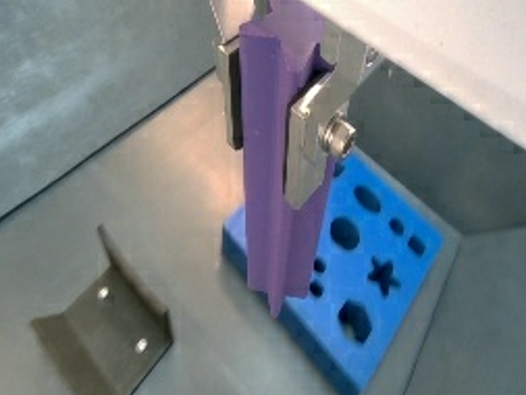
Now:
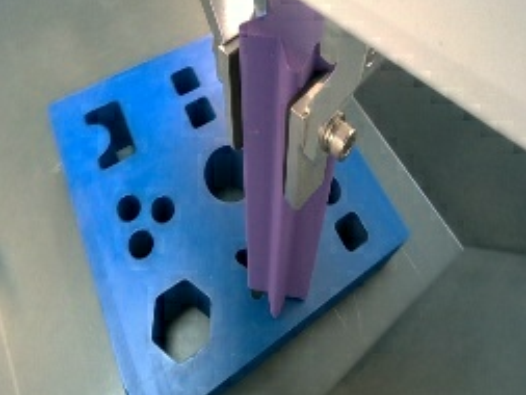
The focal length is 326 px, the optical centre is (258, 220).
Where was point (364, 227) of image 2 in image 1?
[422, 241]
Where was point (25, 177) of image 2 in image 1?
[200, 276]
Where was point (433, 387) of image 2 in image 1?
[482, 311]
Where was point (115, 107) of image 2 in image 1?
hidden
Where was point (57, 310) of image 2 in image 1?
[258, 352]
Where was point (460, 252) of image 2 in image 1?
[461, 240]
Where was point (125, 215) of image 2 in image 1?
hidden
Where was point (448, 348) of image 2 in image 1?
[480, 290]
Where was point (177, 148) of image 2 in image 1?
hidden
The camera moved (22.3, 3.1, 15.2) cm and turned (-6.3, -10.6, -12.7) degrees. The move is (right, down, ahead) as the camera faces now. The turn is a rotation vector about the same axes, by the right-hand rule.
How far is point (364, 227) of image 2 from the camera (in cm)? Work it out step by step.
Same point in image 1: (422, 241)
Lens distortion: small
With the camera's turn undone = (422, 241) rotated by (6.3, 10.6, 12.7) degrees = (498, 252)
Shift in x = 498 - 364 = 134 px
Pixels from centre = 498 - 258 = 240 px
Depth = (focal length · move right - pixels from centre · move ahead) / shift = (326 · 22.3 - 240 · 15.2) / 134 = (7269.8 - 3648) / 134 = 3621.8 / 134 = 27.0 cm
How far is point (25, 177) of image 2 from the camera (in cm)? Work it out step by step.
Same point in image 1: (200, 276)
Lens distortion: small, but non-square pixels can throw off triangulation
Depth ≈ 31.1 cm
